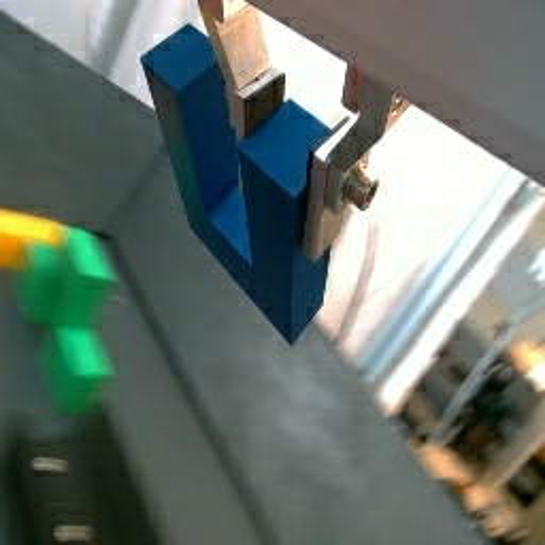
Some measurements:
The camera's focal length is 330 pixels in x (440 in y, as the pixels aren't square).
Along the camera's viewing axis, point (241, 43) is 12.1 cm out.
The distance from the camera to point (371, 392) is 47.9 cm.
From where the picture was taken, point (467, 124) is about 6.4 cm away.
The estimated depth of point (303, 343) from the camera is 50.4 cm.
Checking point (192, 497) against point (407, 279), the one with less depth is point (192, 497).
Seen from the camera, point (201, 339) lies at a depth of 50.0 cm.
